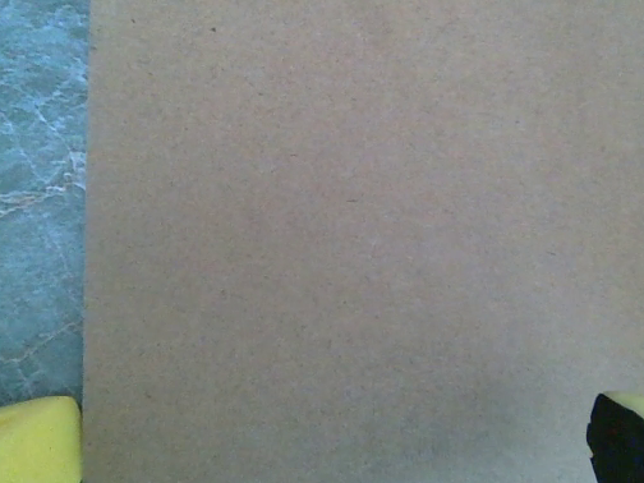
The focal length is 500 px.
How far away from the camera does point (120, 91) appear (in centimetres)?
9.3

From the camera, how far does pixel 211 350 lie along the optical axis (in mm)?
99

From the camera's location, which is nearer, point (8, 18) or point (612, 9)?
point (8, 18)

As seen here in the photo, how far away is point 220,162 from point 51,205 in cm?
3.1

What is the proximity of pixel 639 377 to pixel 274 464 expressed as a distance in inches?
3.58

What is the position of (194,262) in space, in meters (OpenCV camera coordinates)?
(-0.024, 0.004, 0.097)

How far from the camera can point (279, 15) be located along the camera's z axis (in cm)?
9.9

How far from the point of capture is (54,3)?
0.301ft

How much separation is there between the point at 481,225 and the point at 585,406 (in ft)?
0.17

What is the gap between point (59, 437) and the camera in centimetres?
8.6

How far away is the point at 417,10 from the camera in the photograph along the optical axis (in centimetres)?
10.6

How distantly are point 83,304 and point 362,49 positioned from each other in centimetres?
7.4

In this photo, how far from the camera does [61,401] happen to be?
8.8cm

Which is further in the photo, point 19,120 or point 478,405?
point 478,405

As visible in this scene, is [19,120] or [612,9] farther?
[612,9]

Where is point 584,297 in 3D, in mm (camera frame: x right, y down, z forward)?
(62, 13, 117)

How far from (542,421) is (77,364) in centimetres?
10.0

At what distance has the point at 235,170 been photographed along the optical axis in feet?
0.32

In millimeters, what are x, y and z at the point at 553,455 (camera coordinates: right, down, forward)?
(54, 50, 116)

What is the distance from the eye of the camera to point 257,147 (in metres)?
0.10

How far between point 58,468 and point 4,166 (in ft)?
0.17
